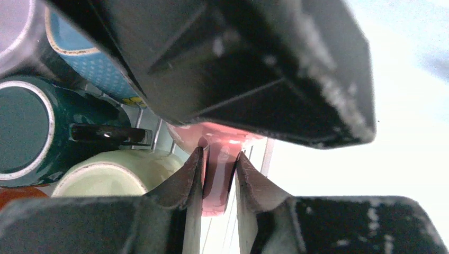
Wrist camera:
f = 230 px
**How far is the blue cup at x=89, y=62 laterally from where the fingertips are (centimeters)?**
Should be 8.3cm left.

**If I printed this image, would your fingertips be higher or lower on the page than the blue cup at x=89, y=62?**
In the image, the fingertips appear lower than the blue cup at x=89, y=62.

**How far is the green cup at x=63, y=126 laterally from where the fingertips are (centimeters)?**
Should be 11.0cm left.

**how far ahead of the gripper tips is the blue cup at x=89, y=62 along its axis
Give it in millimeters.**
About 41mm along the axis.

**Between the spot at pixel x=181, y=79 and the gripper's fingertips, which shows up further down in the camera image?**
The gripper's fingertips are further down in the camera image.

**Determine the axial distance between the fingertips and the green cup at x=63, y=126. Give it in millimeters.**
Still 18mm.

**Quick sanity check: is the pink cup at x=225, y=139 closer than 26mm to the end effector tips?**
nope

